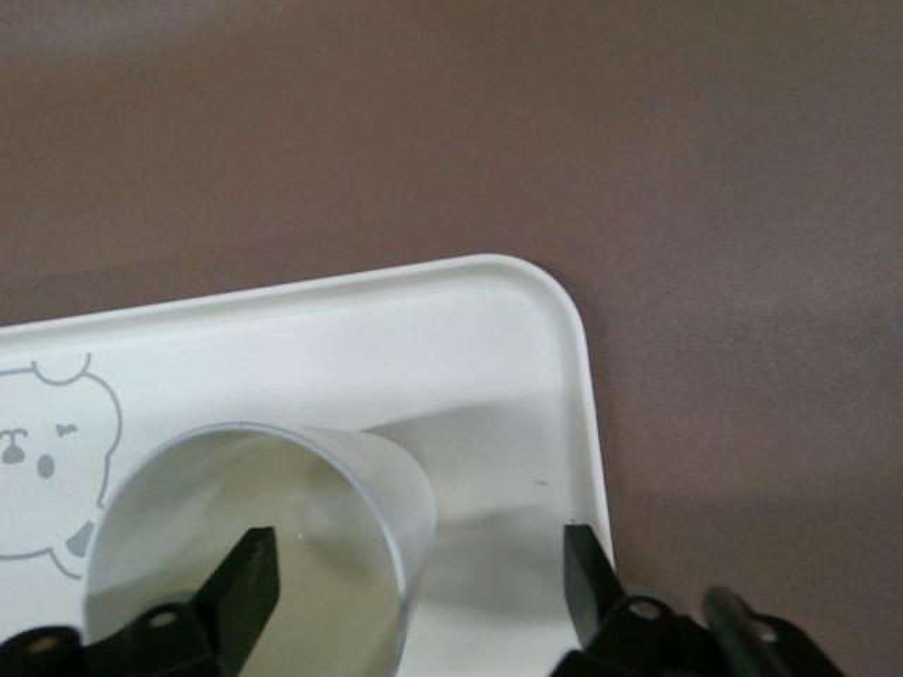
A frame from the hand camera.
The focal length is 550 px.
Suppose a bug flipped the camera feed horizontally. Would the grey bear drawing at (x=50, y=452) then show up to the left or right of the white cup at (x=325, y=543)?
Right.
Poking the grey bear drawing at (x=50, y=452) so it drifts away from the white cup at (x=325, y=543): right or left side, as the camera sees it?
Right.
